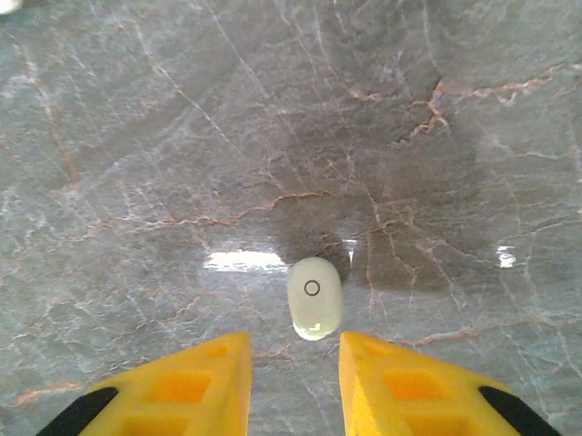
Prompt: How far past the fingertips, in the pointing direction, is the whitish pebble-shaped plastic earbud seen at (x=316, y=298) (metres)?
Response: Ignoring sideways offset, the whitish pebble-shaped plastic earbud seen at (x=316, y=298) is ahead of the fingertips along the gripper's axis by 0.010 m.

